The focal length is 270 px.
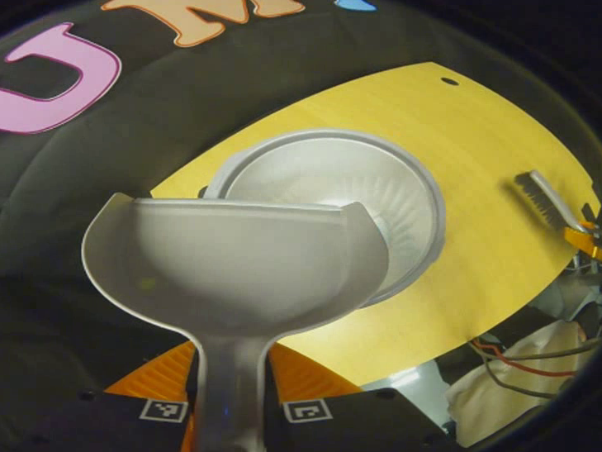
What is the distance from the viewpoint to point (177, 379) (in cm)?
7.9

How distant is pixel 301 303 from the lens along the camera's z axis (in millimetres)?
154

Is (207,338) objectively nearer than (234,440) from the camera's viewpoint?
No

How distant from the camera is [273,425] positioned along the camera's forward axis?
0.060m

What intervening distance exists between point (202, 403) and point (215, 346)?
0.032 m

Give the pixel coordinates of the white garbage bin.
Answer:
[407, 192]

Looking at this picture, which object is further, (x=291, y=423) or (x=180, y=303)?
(x=180, y=303)

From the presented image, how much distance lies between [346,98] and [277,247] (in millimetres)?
540

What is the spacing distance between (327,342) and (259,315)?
33.5 centimetres

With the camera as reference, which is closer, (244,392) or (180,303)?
(244,392)

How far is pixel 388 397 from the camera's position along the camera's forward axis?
71mm

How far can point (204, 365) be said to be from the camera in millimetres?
93

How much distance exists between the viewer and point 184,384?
77mm

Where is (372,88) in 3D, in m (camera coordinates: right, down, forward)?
(0.199, -0.379, 0.543)

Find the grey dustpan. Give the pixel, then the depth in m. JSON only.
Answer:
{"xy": [235, 262], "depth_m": 0.159}

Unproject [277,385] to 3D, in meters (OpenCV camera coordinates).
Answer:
(-0.006, 0.072, 0.087)

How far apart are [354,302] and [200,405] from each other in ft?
0.320

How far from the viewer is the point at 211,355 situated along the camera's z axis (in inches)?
3.94

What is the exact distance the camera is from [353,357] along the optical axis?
15.86 inches
